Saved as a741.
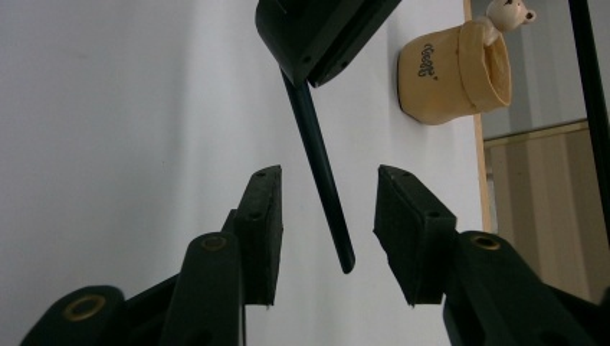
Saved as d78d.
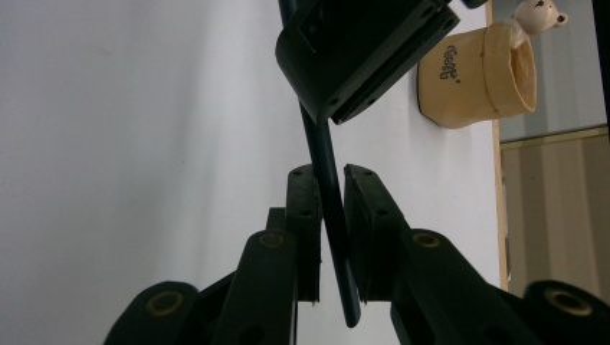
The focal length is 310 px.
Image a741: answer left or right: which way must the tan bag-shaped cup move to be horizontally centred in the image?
left
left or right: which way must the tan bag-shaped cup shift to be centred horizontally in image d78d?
left
